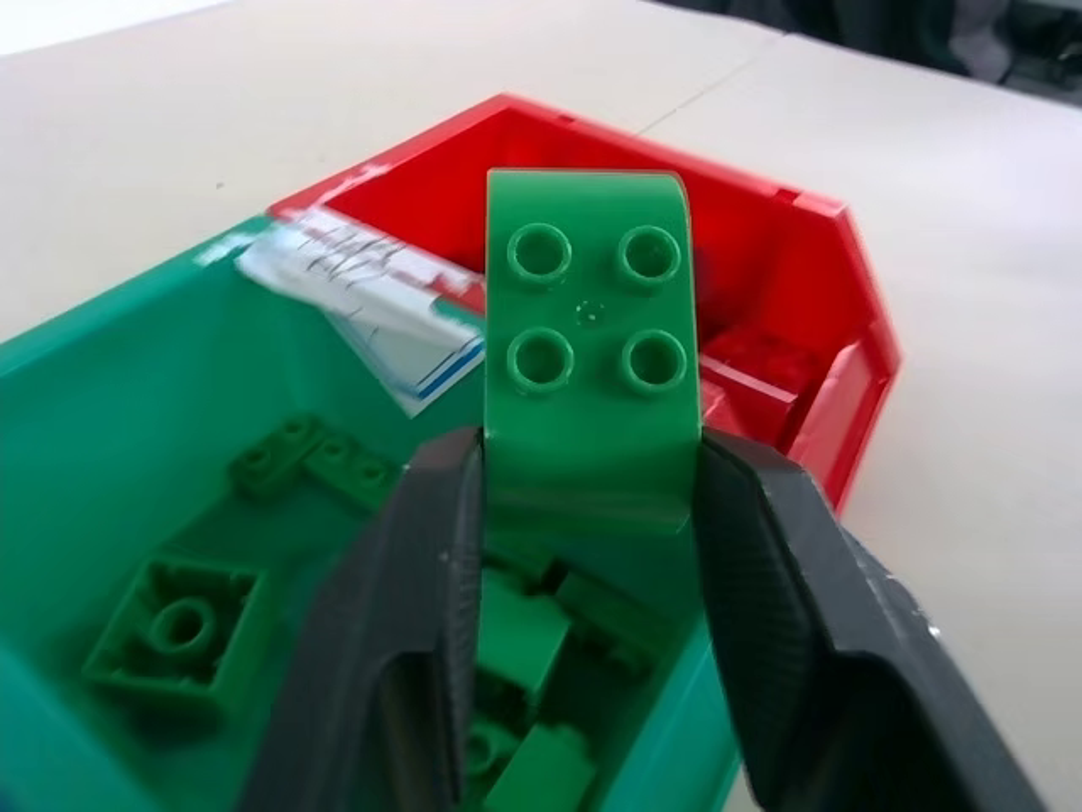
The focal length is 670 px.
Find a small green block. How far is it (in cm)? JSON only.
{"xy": [267, 466], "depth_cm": 20.3}
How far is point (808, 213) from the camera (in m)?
0.226
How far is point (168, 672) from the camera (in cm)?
16.0
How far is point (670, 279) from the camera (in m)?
0.101
